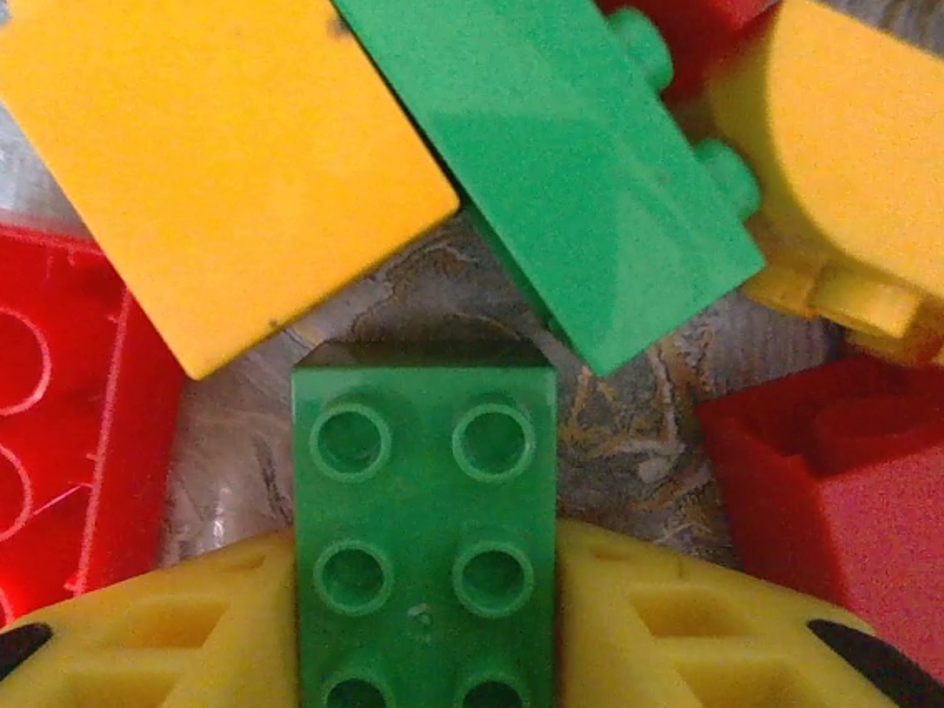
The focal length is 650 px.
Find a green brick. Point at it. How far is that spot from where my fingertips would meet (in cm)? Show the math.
Where the fingertips would meet: pixel (429, 555), depth ≈ 9.3 cm
Green brick: pixel (425, 448), depth ≈ 7.3 cm
Forward = object depth − fingertip depth = 7.3 − 9.3 = -2.0 cm
Right of the fingertips ≈ -0.1 cm
Down from the fingertips ≈ -2.0 cm
Total distance = √(forward² + right² + down²) = √((-2.0)² + (-0.1)² + (-2.0)²) = 2.8 cm
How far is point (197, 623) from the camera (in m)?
0.071
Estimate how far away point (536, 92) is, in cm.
6.0
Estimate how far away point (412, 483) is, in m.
0.073
